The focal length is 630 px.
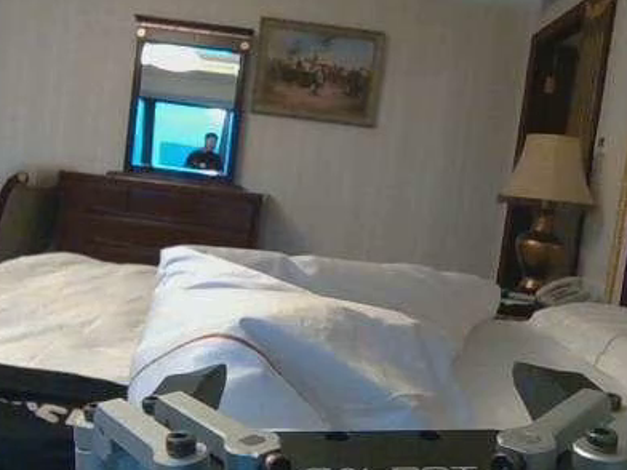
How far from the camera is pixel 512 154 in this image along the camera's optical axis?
4.048 meters

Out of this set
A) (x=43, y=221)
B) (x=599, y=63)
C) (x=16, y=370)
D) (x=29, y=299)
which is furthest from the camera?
(x=43, y=221)

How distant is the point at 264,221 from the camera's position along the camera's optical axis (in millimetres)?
4086

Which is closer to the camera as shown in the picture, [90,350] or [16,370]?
[16,370]

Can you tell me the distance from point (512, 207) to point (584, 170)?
1055 millimetres

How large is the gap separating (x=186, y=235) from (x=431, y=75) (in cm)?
183.9

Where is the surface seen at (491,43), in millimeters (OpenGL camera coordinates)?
(1146, 1228, -3997)

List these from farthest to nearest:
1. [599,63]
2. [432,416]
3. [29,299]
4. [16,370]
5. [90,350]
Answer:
1. [599,63]
2. [29,299]
3. [90,350]
4. [16,370]
5. [432,416]

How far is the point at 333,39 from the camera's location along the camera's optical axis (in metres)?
3.990

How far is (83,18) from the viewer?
3.981 m

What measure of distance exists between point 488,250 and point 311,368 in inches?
143.66

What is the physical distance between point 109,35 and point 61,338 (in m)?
3.251

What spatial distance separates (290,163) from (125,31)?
1.322 m

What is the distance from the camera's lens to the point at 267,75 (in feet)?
13.145

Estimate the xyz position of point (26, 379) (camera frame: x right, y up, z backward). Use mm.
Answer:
(-417, -211, -932)

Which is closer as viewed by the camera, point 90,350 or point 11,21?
point 90,350

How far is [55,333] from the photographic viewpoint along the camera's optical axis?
1.225m

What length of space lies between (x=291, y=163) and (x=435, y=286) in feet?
8.841

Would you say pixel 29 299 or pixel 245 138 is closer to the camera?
pixel 29 299

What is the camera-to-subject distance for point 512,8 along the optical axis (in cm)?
398.0

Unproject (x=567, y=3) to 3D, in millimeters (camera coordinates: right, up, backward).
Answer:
(1424, 1299, -3470)

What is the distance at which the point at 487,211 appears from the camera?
4.076 metres

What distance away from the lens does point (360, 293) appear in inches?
47.27
